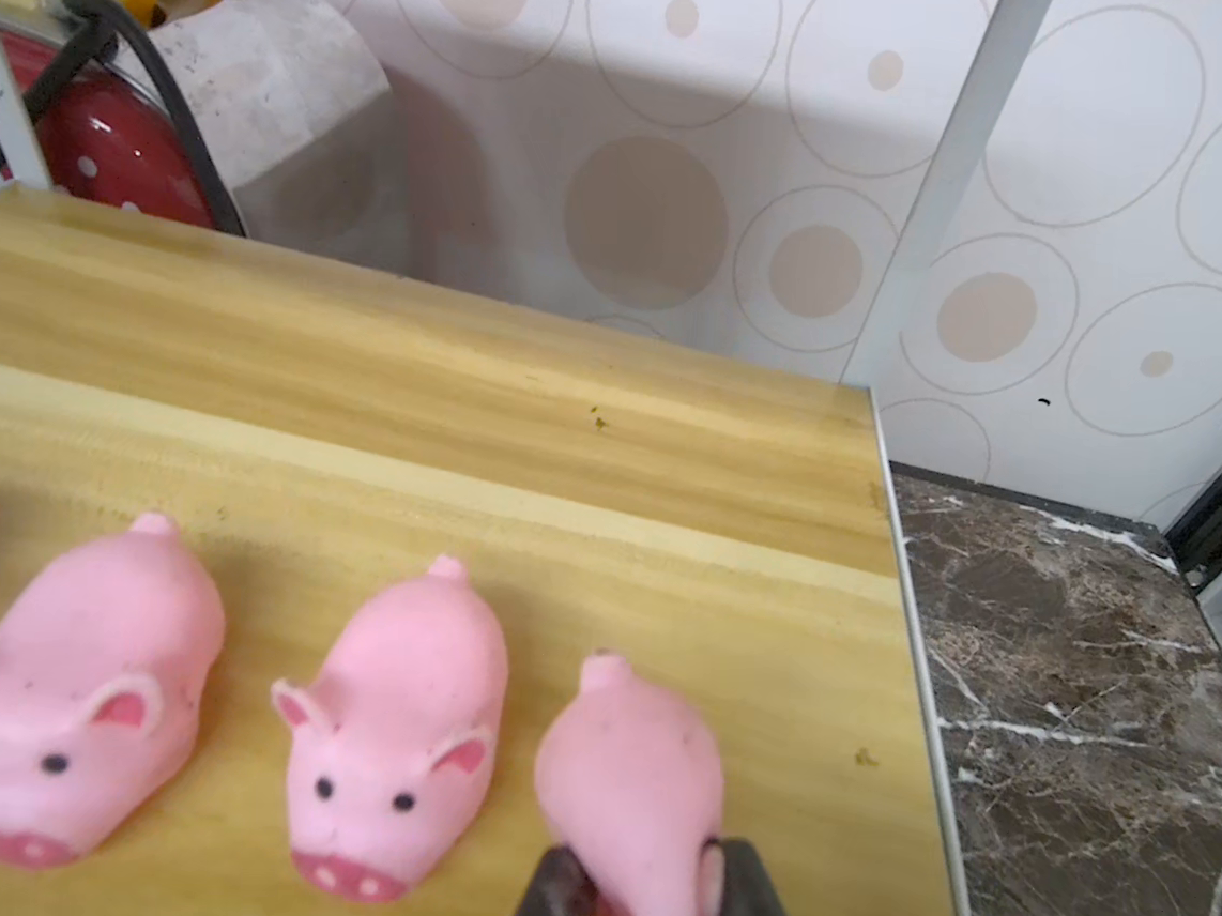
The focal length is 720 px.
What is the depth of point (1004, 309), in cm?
45.3
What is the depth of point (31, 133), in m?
0.226
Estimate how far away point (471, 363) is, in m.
0.212
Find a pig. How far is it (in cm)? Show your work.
Location: (77, 700)
Edges: (17, 598), (137, 805)
Size in the image = √((137 − 17)² + (805 − 598)²) = 239 px
Actual size ≈ 3.5 cm
Depth = focal length × actual size ÷ size in the image = 720 × 3.5 ÷ 239 = 10.5 cm
